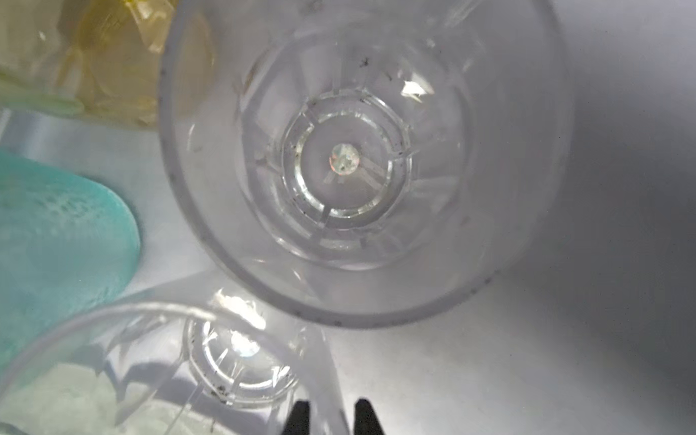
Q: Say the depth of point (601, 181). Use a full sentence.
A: Point (601, 181) sits 167 mm from the camera.
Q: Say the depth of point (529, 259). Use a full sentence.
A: Point (529, 259) sits 165 mm from the camera.
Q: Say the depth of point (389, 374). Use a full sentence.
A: Point (389, 374) sits 162 mm from the camera.
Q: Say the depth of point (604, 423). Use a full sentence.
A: Point (604, 423) sits 169 mm from the camera.
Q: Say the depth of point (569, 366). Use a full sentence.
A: Point (569, 366) sits 167 mm from the camera.
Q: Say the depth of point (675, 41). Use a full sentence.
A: Point (675, 41) sits 168 mm from the camera.
